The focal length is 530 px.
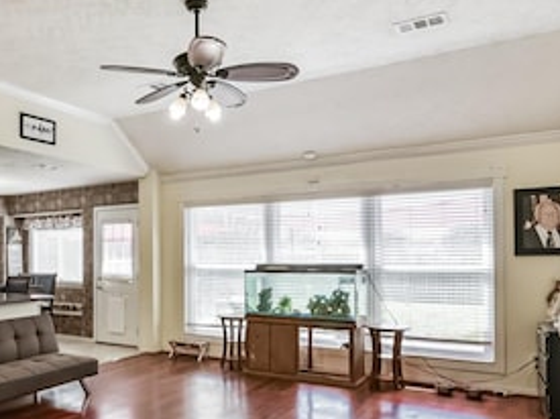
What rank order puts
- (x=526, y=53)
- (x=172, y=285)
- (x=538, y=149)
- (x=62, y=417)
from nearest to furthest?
(x=62, y=417)
(x=526, y=53)
(x=538, y=149)
(x=172, y=285)

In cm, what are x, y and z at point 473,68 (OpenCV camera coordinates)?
(145, -110, 485)

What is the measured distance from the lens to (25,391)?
361 cm

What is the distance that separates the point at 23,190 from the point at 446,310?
5.98m

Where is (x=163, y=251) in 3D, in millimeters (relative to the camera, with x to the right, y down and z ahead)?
(-1575, 564, 6906)

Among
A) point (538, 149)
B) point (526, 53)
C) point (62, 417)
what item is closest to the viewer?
point (62, 417)

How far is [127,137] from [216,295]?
2.27 metres

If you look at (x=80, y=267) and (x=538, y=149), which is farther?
(x=80, y=267)

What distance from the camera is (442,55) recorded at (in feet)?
15.6

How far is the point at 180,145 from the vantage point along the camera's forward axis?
250 inches

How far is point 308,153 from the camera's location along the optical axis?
617cm

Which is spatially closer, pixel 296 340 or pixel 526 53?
pixel 526 53

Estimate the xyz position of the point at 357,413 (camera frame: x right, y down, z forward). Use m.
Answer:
(0.58, 1.66, 4.42)

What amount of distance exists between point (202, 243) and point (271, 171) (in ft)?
4.17

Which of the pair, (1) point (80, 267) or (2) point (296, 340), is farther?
(1) point (80, 267)

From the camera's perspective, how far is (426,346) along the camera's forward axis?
5695mm

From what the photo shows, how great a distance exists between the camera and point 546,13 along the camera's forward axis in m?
4.12

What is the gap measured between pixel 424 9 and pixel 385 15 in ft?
0.76

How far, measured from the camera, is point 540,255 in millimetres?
5371

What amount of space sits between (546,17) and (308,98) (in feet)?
6.29

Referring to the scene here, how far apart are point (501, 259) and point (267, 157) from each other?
257 centimetres

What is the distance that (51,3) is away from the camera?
3.25m

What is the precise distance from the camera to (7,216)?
8.15 meters
